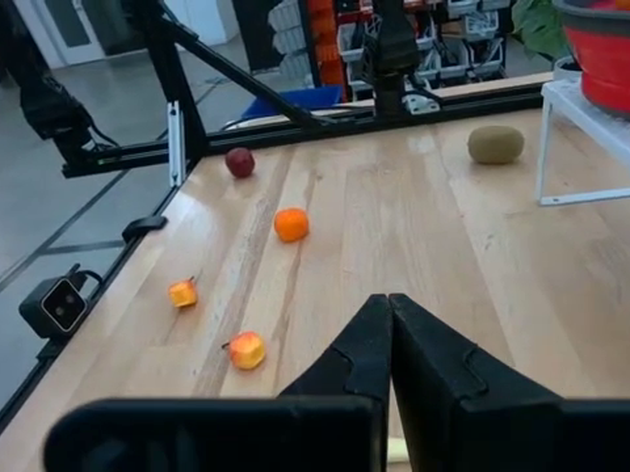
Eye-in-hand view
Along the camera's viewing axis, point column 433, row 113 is 0.72 m out.
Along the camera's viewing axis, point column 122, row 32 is 5.59 m out.
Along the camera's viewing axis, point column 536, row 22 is 0.54 m out.
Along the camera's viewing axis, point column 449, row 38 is 2.19 m out.
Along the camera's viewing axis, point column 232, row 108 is 3.55 m out.
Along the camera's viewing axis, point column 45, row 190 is 3.25 m out.
